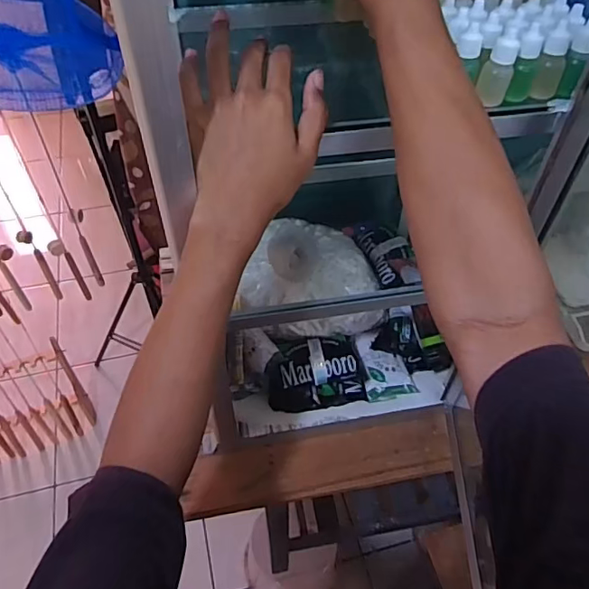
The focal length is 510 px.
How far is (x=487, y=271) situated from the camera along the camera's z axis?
0.297 meters

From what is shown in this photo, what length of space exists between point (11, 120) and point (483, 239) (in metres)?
0.966

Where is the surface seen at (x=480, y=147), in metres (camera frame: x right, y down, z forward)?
(0.109, -0.087, 0.302)

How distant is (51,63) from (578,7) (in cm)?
50.8

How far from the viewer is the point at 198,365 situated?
379mm

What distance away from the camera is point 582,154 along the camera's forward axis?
14.86 inches

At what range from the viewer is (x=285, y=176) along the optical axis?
1.203 ft

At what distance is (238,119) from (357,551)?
1293 millimetres

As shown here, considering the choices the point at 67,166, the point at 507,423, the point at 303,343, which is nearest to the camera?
the point at 507,423

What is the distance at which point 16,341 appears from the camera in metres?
1.290

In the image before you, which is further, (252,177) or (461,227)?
(252,177)

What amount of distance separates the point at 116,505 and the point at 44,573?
0.185 ft

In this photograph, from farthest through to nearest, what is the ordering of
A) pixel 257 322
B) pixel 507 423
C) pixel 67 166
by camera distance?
pixel 67 166 > pixel 257 322 > pixel 507 423

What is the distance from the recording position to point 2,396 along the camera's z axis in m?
1.365

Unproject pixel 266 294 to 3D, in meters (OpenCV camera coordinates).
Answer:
(-0.039, 0.001, 0.693)

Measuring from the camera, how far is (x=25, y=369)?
4.415ft

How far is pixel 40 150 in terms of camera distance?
101.6cm

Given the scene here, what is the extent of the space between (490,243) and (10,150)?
39.24 inches

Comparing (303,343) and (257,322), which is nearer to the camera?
(257,322)

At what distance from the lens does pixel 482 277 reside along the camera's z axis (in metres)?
0.298

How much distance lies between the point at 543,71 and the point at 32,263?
1.123 meters

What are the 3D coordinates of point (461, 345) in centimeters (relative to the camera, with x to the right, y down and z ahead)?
(9.8, 3.0, 30.2)
